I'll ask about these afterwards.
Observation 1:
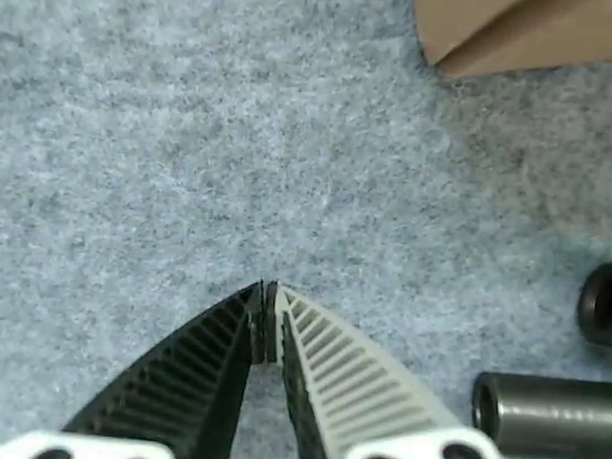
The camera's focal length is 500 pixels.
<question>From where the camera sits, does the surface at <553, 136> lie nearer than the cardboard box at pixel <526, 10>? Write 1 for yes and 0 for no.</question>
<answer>0</answer>
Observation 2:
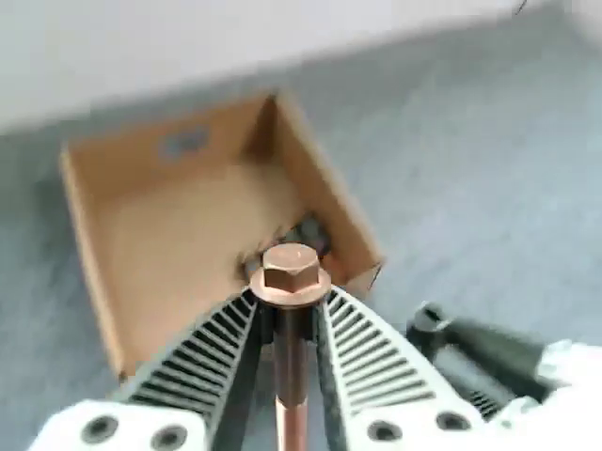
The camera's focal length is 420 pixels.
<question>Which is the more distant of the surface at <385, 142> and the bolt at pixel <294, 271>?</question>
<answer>the surface at <385, 142></answer>
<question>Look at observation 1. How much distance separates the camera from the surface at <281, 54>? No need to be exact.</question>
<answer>4 inches</answer>
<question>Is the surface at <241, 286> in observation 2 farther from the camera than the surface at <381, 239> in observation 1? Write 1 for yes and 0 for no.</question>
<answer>1</answer>
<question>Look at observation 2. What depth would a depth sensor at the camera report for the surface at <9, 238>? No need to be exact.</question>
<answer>14 inches</answer>
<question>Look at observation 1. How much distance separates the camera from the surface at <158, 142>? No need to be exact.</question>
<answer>5 inches</answer>
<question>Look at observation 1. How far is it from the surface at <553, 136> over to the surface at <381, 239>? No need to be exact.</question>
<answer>2 inches</answer>
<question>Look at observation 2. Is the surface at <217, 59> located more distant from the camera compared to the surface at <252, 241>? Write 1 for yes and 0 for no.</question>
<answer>1</answer>
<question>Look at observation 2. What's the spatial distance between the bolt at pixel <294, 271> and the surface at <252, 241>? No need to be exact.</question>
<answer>10 inches</answer>
